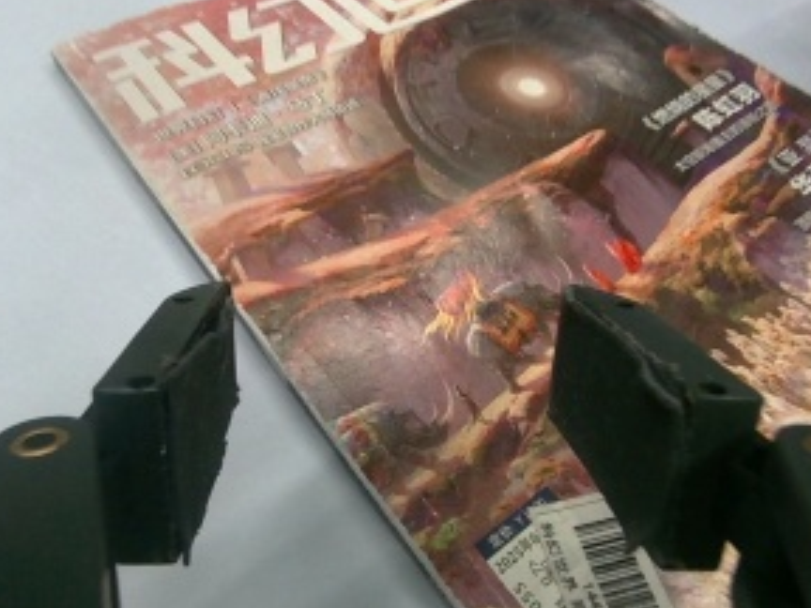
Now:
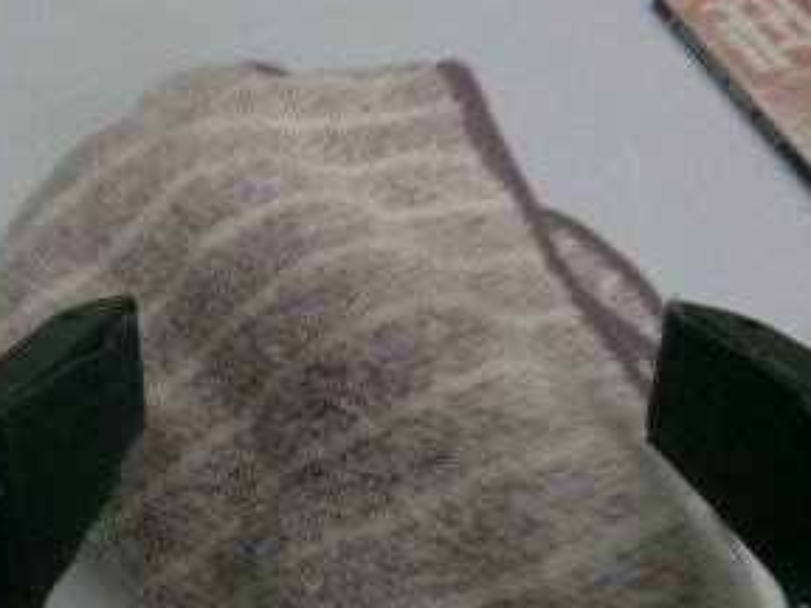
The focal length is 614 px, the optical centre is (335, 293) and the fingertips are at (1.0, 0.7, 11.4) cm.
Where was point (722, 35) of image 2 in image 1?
[111, 87]
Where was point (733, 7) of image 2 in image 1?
[133, 50]
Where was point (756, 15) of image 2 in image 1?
[157, 54]
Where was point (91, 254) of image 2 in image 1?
out of view
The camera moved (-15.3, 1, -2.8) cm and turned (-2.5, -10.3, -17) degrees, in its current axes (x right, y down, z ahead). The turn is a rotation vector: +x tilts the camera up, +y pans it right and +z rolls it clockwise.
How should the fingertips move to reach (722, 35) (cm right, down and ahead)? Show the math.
Match in image 1: (111, 87)
Lens distortion: small
Corrected for the turn = (111, 87) rotated by (2.5, 10.3, 17) degrees = (296, 26)
Disparity in x = 296 - 722 = -426 px
Pixels from centre = 296 - 335 = -39 px
Depth = (focal length · move right - pixels from centre · move ahead) / disparity = (614 · (-15.3) - (-39) · (-2.8)) / (-426) = (-9394.2 - 109.2) / (-426) = -9503.4 / (-426) = 22.3 cm
Right of the camera ≈ 14.2 cm
Down from the camera ≈ -9.5 cm
From the fingertips = (right, down, depth) - fingertips = (14.2, -9.5, 22.3) - (1.0, 0.7, 11.4) = (13.2, -10.2, 10.9) cm
Would closing now pinch that exact spot? no
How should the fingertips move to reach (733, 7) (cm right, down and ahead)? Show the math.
Match in image 1: (133, 50)
Lens distortion: small
Corrected for the turn = (133, 50) rotated by (2.5, 10.3, 17) degrees = (327, -5)
Disparity in x = 327 - 733 = -406 px
Pixels from centre = 327 - 335 = -8 px
Depth = (focal length · move right - pixels from centre · move ahead) / disparity = (614 · (-15.3) - (-8) · (-2.8)) / (-406) = (-9394.2 - 22.4) / (-406) = -9416.6 / (-406) = 23.2 cm
Right of the camera ≈ 15.2 cm
Down from the camera ≈ -11.0 cm
From the fingertips = (right, down, depth) - fingertips = (15.2, -11.0, 23.2) - (1.0, 0.7, 11.4) = (14.2, -11.7, 11.8) cm
Would closing now pinch that exact spot? no
